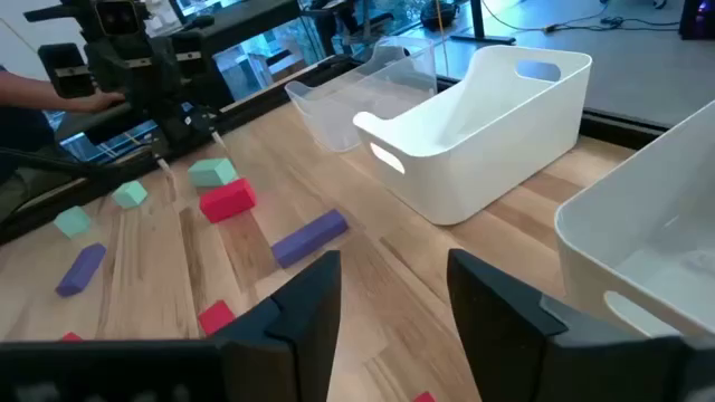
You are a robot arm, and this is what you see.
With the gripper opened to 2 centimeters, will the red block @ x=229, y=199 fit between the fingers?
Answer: No
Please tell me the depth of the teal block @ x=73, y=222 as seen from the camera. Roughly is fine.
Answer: Roughly 54 centimeters.
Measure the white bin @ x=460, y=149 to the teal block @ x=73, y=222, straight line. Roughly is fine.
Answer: Roughly 59 centimeters.
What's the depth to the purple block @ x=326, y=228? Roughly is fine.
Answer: 35 centimeters or so.
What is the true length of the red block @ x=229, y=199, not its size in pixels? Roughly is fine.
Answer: I make the red block @ x=229, y=199 about 6 centimeters.
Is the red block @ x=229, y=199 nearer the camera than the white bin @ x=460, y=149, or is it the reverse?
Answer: Looks like the white bin.
